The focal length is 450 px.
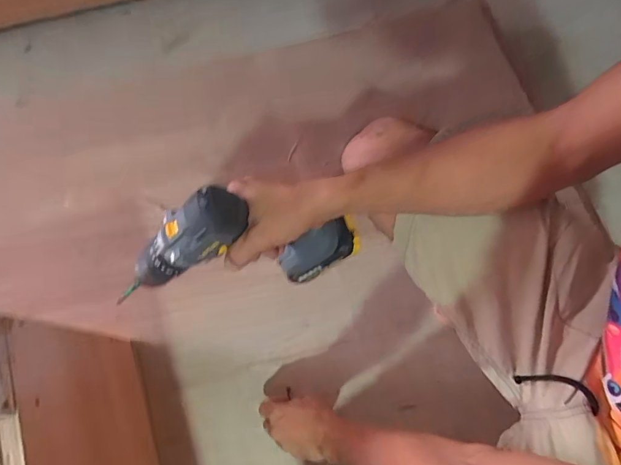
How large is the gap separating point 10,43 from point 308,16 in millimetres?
801

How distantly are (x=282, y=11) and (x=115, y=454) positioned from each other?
1.18 meters

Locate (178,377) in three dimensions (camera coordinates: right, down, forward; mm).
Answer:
(-223, 245, 753)

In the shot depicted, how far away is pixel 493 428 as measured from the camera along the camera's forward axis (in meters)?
0.73

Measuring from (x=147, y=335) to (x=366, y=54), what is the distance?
695 millimetres

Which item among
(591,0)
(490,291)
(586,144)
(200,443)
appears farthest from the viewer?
(591,0)

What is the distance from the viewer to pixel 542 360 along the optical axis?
1.512ft

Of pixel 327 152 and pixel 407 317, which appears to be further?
pixel 327 152

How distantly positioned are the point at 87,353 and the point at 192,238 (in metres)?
0.32

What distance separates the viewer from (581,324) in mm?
453

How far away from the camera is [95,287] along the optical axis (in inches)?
31.90

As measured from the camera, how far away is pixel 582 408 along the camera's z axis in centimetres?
42.0

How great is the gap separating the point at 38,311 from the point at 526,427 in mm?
760

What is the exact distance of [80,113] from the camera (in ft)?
3.12

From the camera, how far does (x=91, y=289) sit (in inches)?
31.77

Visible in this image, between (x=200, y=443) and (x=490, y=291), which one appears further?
(x=200, y=443)

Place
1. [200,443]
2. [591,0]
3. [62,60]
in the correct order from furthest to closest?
[62,60]
[591,0]
[200,443]

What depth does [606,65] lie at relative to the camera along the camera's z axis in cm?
108.5

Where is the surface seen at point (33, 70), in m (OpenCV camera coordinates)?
(-0.729, -0.428, 1.170)

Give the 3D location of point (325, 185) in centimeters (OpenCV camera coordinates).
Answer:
(1.5, -4.7, 44.5)

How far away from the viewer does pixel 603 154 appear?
0.41m

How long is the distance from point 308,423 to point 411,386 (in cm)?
23.0

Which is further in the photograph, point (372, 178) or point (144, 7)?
point (144, 7)
